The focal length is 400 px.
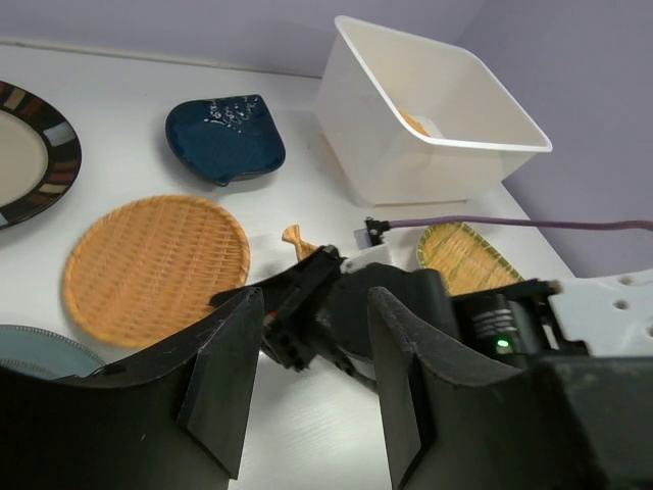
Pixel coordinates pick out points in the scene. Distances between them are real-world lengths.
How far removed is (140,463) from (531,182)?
912mm

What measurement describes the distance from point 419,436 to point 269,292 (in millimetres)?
295

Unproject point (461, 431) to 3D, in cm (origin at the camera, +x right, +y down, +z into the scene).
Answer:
(1.8, 2.5, 5.4)

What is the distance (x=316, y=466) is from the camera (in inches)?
14.88

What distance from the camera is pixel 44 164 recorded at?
16.68 inches

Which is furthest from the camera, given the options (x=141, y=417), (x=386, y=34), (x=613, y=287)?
(x=386, y=34)

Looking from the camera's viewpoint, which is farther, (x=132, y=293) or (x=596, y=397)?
(x=132, y=293)

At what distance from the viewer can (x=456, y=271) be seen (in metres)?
0.622

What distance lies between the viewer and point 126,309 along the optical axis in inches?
14.70

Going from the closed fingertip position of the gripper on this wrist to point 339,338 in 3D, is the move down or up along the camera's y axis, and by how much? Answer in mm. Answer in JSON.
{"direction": "down", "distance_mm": 33}

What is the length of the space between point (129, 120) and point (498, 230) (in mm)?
639

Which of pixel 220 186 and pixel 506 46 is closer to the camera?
pixel 220 186

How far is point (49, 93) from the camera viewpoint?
0.495 metres

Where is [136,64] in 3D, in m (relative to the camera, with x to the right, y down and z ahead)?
(-0.290, -0.279, 0.593)

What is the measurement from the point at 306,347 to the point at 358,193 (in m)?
0.325

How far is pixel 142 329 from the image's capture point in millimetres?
370

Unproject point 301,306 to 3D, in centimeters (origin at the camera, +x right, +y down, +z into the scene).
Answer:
(-2.2, 4.4, 31.2)

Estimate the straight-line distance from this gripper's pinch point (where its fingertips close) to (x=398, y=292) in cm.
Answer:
8.7

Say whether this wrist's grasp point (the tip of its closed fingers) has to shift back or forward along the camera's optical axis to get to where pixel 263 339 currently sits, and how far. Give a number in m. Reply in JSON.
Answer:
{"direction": "forward", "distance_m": 0.158}

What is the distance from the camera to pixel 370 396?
0.444 metres

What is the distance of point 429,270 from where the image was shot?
225 millimetres

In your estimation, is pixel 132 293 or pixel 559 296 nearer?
pixel 559 296

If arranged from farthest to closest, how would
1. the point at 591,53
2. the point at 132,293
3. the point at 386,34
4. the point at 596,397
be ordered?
1. the point at 591,53
2. the point at 386,34
3. the point at 132,293
4. the point at 596,397

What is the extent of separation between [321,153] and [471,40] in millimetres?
512

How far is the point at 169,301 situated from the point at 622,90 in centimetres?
79.3

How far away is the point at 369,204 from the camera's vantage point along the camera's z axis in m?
0.610

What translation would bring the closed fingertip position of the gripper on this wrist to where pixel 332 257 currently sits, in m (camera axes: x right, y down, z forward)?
(0.008, -0.011, 0.183)
